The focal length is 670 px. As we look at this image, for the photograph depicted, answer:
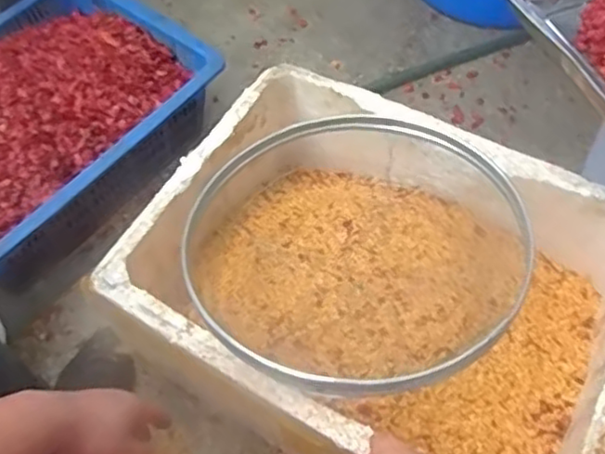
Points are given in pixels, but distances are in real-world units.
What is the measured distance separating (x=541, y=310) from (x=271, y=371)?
0.405m

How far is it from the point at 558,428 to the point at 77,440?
0.538 meters

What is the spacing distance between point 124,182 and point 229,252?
1.017 feet

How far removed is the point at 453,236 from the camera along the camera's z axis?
90.2 centimetres

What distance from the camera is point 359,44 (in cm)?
137.9

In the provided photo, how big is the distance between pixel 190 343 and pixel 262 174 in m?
0.398

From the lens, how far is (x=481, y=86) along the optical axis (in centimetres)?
132.1

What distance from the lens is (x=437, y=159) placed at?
3.159 ft

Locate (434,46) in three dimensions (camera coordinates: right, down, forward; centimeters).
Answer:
(27.5, -37.6, 136.8)

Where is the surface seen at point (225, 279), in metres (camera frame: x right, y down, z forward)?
(-0.108, 0.073, 0.941)

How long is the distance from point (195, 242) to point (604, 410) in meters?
0.571

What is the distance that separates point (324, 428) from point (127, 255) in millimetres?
325

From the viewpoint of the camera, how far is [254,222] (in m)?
1.004

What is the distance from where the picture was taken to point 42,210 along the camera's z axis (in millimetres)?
976

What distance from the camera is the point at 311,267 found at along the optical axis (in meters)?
0.885

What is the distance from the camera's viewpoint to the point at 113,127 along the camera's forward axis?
1.064 m

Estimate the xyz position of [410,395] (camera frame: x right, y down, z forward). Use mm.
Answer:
(125, 193, 789)

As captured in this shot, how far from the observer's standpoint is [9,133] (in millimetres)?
1023
